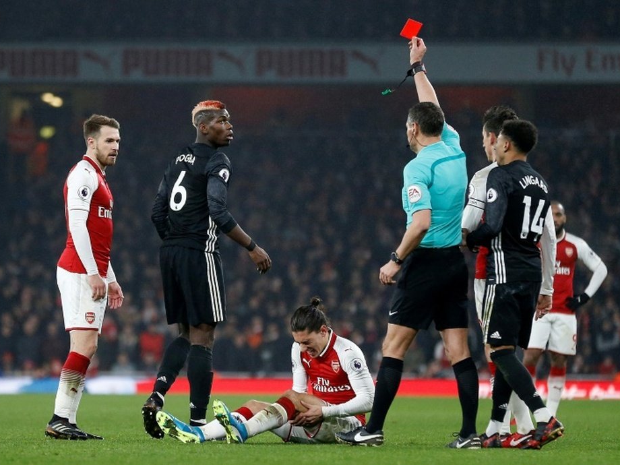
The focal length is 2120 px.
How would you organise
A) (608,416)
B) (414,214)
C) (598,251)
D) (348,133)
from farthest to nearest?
(348,133)
(598,251)
(608,416)
(414,214)

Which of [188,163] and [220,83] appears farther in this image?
[220,83]

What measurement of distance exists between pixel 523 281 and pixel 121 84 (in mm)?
38268

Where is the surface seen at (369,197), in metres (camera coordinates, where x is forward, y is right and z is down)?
(50.75, 1.42, -0.83)

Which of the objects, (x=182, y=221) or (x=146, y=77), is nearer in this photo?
(x=182, y=221)

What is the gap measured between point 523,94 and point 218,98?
8.52m

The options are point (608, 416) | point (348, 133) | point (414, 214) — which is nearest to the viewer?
point (414, 214)

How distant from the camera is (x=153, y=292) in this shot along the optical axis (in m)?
43.6

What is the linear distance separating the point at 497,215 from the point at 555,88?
141ft

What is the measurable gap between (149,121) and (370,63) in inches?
435

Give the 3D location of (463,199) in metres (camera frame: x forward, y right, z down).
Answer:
(13.85, 1.00, -0.22)

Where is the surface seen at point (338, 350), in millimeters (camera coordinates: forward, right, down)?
(14000, 189, 775)

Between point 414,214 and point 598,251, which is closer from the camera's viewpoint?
point 414,214

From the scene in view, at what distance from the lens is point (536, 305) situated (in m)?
14.3

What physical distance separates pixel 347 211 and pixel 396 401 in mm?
19809

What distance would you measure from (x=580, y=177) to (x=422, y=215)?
1491 inches

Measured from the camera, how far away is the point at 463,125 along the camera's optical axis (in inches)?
2128

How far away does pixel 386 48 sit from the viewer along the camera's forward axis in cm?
5043

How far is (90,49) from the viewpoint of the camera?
50609 mm

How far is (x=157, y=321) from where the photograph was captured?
40665 millimetres

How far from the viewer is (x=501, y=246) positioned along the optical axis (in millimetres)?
13512

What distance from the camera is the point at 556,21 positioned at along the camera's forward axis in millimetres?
52170

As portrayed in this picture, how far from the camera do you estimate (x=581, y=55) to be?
50169 millimetres
